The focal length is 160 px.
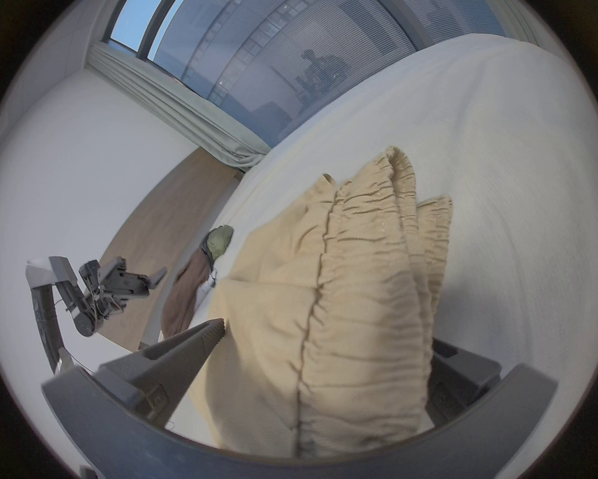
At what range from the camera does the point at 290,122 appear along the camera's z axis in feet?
3.44

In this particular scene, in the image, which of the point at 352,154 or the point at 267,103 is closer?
the point at 352,154

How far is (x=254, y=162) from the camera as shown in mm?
1164

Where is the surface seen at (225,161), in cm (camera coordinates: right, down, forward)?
(-57.8, -62.5, 113.5)

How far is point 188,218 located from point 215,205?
21.6 centimetres

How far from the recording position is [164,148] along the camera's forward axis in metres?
0.90

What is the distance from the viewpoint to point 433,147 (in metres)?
0.11

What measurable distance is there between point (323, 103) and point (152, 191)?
127.5cm

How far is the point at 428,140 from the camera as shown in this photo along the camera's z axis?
12.1cm

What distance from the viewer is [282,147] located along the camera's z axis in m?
0.84

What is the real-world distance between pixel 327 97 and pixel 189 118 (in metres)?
1.01

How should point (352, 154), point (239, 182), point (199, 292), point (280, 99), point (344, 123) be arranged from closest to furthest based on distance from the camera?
point (352, 154) → point (344, 123) → point (199, 292) → point (280, 99) → point (239, 182)

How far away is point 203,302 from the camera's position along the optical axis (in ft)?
1.18

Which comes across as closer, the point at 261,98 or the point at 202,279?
the point at 202,279

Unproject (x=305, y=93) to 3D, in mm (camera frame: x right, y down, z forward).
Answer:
(52, -997, 865)

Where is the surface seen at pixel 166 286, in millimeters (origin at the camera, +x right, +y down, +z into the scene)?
(-731, 254, 725)

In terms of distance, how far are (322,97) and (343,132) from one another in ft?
3.08

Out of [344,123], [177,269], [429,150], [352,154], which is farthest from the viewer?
[177,269]

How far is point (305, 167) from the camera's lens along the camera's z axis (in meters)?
0.33

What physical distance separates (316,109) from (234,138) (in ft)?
2.09

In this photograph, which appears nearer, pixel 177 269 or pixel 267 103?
pixel 177 269

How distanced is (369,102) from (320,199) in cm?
36.4

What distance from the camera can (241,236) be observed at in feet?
1.30
